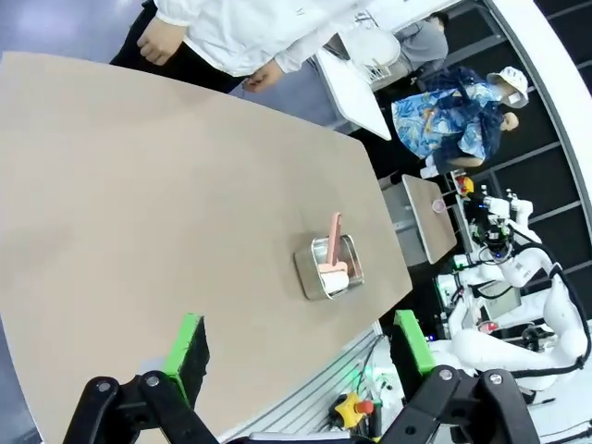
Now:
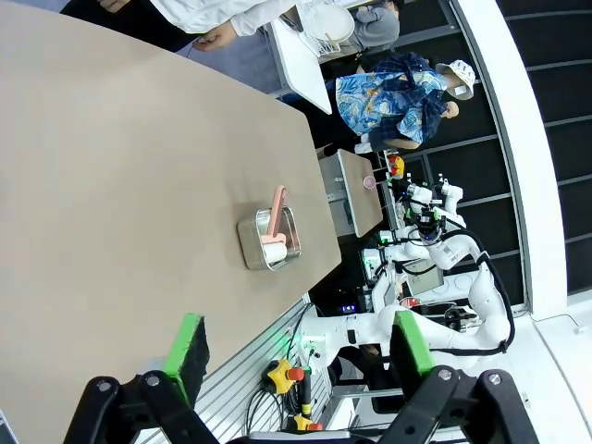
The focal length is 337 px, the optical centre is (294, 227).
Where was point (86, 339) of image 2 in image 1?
[131, 368]
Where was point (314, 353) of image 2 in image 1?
[386, 386]
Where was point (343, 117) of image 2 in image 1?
[404, 142]
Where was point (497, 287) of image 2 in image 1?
[572, 300]
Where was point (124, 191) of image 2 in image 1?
[171, 226]
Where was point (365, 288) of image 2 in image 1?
[443, 316]
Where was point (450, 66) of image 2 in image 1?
[501, 74]
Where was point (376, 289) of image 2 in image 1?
[453, 315]
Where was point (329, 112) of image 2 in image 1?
[389, 138]
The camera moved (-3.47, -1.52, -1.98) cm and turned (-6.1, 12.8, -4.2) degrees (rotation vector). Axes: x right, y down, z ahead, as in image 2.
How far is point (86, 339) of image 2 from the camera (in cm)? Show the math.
Same point in image 1: (131, 368)
Lens distortion: too large to triangulate
Estimated depth ≈ 32.6 cm
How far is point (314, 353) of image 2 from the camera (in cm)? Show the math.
Same point in image 1: (386, 386)
Lens distortion: too large to triangulate
Estimated depth ≈ 111.9 cm
